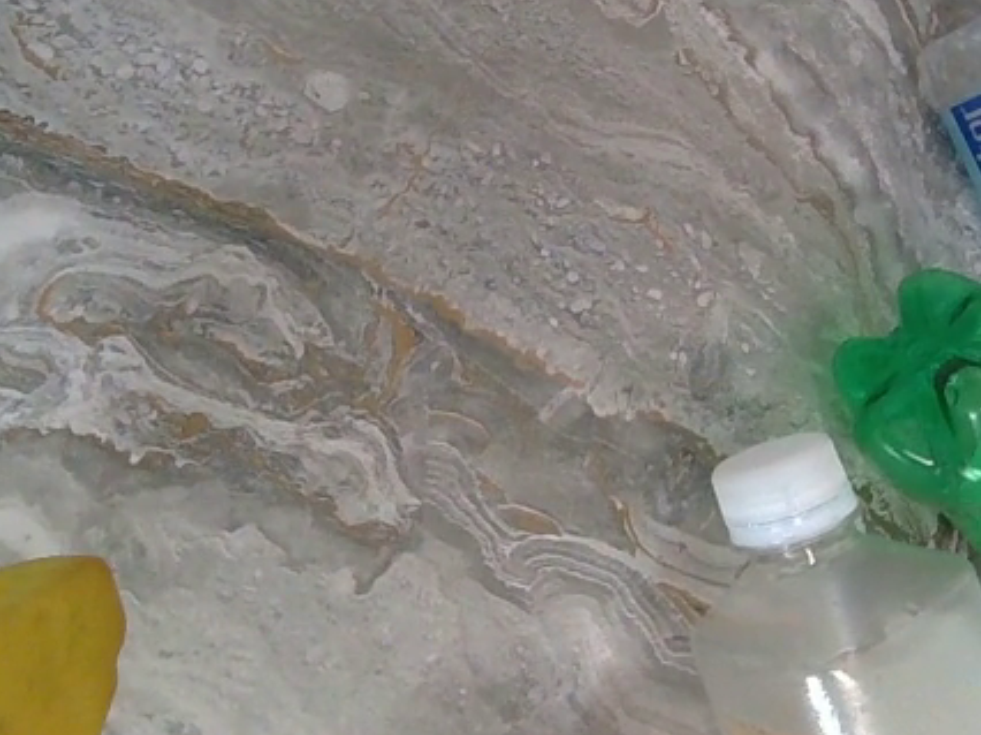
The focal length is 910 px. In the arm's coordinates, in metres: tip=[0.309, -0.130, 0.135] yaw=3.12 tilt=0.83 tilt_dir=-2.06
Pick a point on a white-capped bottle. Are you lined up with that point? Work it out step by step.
White-capped bottle: pixel (869, 694)
Going straight down, the gripper lands at: (330, 556)
Offset right in the image ≈ 0.098 m
Offset up in the image ≈ -0.026 m
Image right, in the arm's axes = (cos(yaw), sin(yaw)) = (cos(3.12), sin(3.12)) = (-1.000, 0.022)
Image up, in the arm's axes = (-sin(yaw), cos(yaw)) = (-0.022, -1.000)
Move = offset right · image right + offset up · image up = 0.098 · (-1.000, 0.022) + (-0.026) · (-0.022, -1.000) = (-0.097, 0.028) m
Goal = tip + move = (0.309, -0.130) + (-0.097, 0.028) = (0.212, -0.102) m
Length of the move = √((-0.097)² + 0.028²) = 0.101 m
Lined up (within 0.02 m)? 0.101 ≥ 0.02, so no
